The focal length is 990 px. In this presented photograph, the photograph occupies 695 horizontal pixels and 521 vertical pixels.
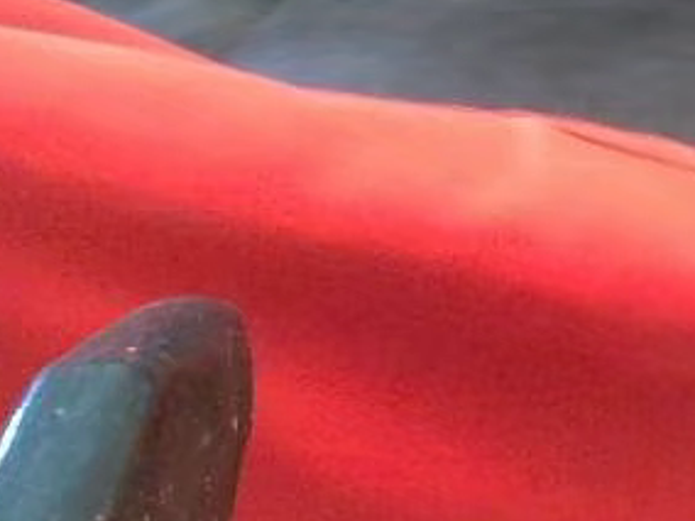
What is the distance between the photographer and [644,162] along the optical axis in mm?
143

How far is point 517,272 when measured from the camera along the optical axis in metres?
0.128

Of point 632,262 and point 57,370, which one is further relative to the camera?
point 632,262

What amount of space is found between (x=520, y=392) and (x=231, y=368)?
5.4 cm

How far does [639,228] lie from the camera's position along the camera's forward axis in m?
0.132

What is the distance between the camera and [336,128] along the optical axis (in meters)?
0.135

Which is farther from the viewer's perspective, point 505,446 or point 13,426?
point 505,446

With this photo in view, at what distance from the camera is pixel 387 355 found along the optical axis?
13.4 cm

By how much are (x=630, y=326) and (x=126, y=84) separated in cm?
7.3

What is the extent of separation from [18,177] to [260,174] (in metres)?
0.030

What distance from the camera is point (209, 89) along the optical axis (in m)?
0.134

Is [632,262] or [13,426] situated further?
[632,262]

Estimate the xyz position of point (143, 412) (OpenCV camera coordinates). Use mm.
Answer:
(-14, 11, 70)

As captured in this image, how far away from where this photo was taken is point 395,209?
0.129 meters

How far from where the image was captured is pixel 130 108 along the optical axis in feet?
0.429

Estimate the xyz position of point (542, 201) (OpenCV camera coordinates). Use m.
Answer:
(0.026, -0.008, 0.132)

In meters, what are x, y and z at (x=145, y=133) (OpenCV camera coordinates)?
(-0.025, -0.016, 0.129)

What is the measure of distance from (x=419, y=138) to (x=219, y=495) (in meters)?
0.065

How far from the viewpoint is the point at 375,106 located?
0.457 ft

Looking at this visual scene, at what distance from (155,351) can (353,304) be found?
5.5 centimetres

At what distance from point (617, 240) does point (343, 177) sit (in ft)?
0.123
